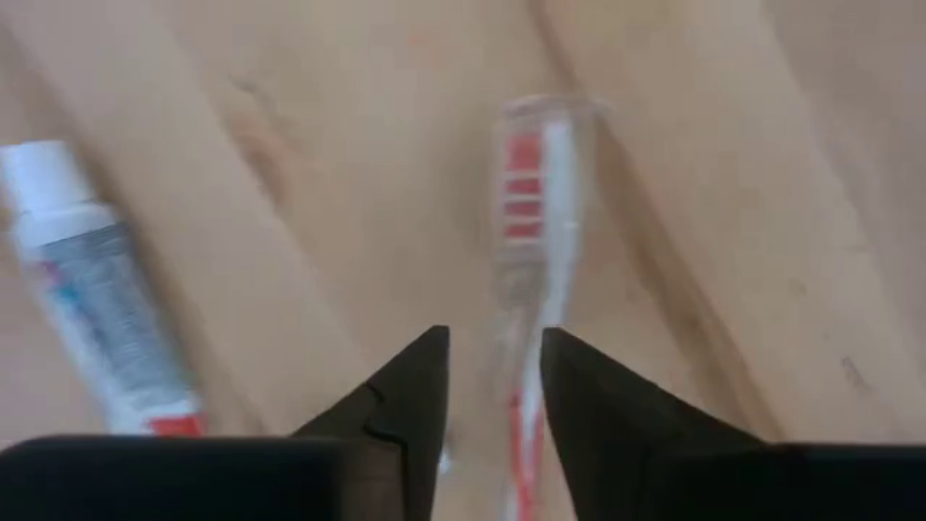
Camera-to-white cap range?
The depth is 5.1 in.
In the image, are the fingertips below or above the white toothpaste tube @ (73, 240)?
The fingertips appear below the white toothpaste tube @ (73, 240) in the image.
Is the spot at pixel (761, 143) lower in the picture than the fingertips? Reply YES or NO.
NO.
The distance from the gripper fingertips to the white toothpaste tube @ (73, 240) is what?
Estimated at 4.9 in.
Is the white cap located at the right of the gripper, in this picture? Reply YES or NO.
NO.
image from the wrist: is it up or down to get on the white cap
Go up to aim at the white cap.
